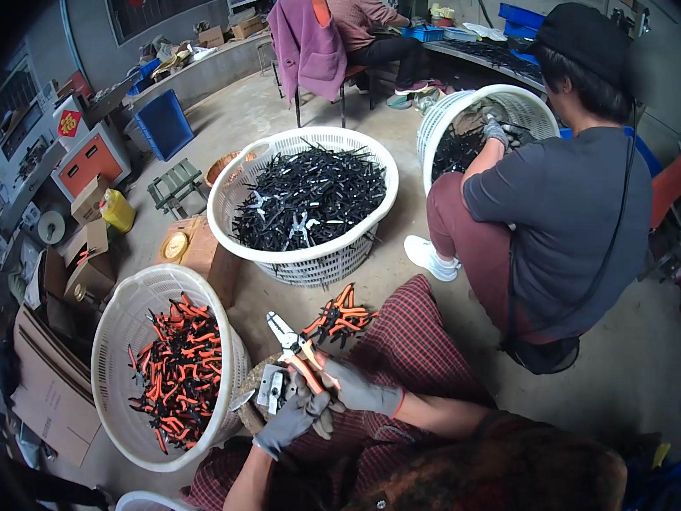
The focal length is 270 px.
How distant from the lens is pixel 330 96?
1.337 meters

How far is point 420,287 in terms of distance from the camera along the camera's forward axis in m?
0.515

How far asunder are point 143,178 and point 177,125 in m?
0.519

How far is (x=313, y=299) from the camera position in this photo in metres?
0.976

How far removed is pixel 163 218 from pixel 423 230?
1481 mm

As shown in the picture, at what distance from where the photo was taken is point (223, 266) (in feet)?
3.182

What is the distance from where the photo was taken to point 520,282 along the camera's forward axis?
1.585ft

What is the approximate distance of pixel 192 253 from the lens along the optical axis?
89.9 cm

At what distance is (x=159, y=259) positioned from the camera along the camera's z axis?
0.890m

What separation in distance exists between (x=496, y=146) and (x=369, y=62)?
1.185m

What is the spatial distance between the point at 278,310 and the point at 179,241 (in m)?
0.500

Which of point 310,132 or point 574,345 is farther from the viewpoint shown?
point 310,132

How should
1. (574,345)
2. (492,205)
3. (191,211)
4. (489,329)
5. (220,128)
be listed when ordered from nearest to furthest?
(492,205) → (574,345) → (489,329) → (191,211) → (220,128)

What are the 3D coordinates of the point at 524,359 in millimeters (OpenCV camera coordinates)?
(475, 269, 534)

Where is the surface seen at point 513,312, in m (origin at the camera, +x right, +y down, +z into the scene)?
(0.408, 0.134, 0.525)

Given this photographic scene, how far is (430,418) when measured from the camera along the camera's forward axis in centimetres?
32.7

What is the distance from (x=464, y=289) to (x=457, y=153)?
1.955ft

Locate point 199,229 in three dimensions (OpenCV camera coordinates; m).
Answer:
(-0.558, -0.105, 0.947)

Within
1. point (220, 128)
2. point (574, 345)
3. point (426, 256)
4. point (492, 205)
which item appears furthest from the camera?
point (220, 128)

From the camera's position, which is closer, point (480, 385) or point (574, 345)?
point (480, 385)

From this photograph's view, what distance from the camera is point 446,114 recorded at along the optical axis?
2.440ft

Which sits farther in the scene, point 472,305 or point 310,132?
point 310,132

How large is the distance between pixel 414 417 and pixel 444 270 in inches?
26.87
